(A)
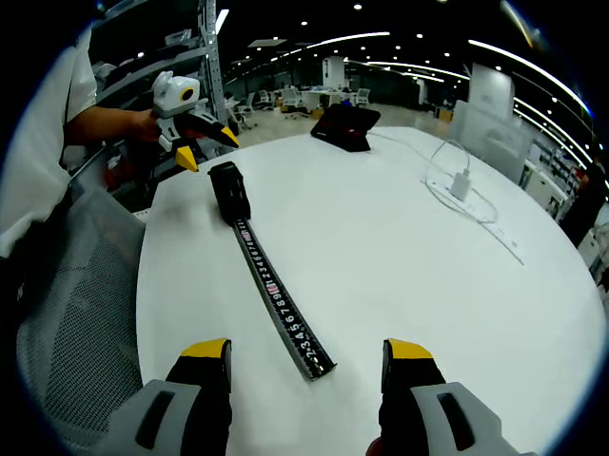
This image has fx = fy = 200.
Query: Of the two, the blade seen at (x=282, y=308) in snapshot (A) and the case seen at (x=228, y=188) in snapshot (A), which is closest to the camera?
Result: The blade
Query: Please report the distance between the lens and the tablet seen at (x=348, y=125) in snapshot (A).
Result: Roughly 514 mm
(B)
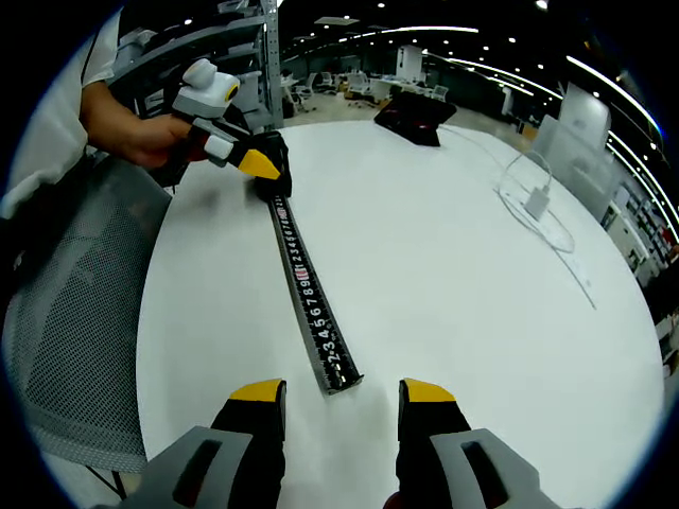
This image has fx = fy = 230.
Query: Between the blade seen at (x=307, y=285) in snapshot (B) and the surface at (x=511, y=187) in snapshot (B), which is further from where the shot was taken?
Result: The surface at (x=511, y=187) in snapshot (B)
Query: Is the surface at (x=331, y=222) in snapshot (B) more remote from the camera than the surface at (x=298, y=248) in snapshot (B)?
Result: Yes
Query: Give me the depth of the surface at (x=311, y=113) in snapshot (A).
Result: Roughly 3661 mm
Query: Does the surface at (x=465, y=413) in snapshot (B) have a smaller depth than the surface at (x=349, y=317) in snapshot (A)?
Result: Yes
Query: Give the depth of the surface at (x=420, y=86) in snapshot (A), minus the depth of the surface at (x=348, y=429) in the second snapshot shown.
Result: 3608 mm
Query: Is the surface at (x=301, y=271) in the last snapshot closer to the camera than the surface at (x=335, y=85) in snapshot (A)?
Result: Yes
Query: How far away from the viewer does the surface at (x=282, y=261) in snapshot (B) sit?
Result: Roughly 213 mm
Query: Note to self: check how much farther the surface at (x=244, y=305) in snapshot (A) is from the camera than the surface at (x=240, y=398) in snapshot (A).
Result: Roughly 68 mm
